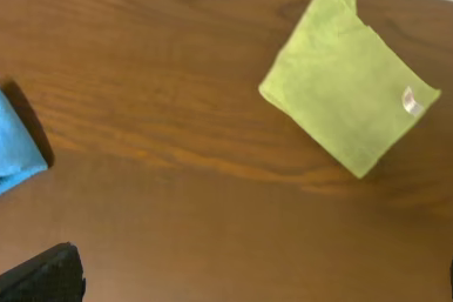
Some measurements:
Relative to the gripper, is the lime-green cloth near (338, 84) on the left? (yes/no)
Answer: No
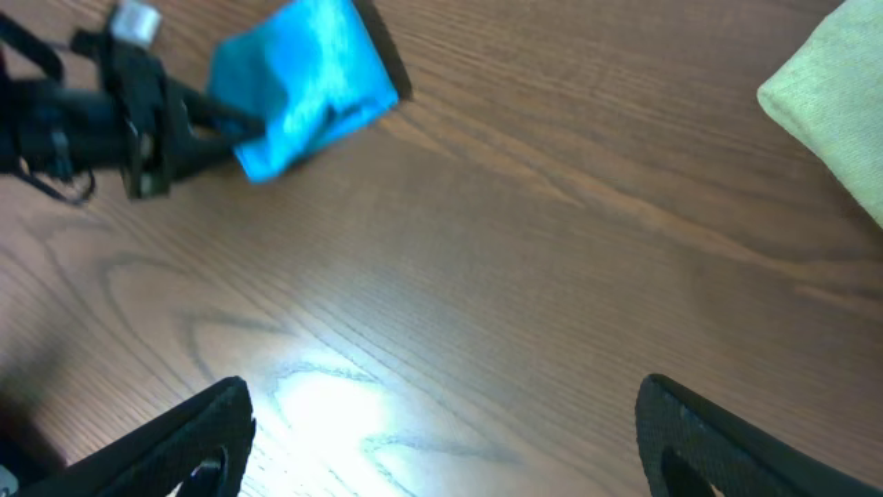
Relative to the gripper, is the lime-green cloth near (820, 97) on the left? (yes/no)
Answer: No
